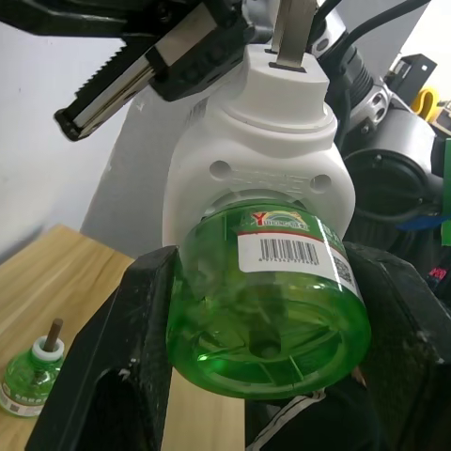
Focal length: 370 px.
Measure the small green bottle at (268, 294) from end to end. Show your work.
True size ≈ 4.5 cm
Opposite edges: (268, 200), (268, 398)
Size in the image = 398 − 200 = 198 px
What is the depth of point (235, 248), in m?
0.074
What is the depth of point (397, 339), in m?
0.065
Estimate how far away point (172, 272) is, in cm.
8.3
